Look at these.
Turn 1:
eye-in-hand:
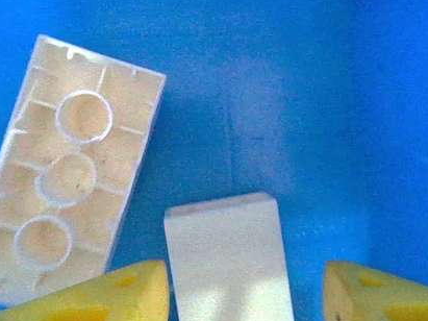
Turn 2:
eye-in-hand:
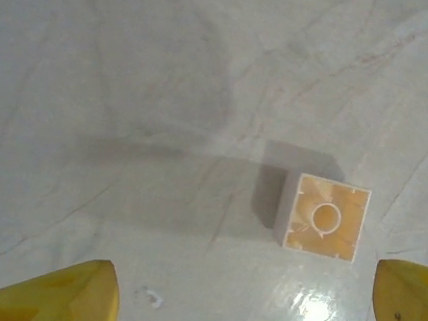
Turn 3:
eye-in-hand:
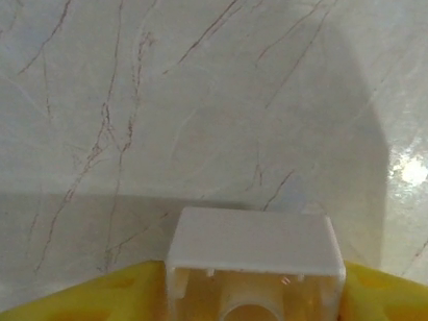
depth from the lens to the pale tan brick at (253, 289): 0.08 m.
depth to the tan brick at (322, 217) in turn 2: 0.17 m.
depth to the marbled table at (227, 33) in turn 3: 0.08 m.
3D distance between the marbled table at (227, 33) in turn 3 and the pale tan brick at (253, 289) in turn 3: 0.05 m.
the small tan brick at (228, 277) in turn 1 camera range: 0.11 m.
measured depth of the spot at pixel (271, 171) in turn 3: 0.09 m.
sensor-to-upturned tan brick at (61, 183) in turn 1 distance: 0.10 m.
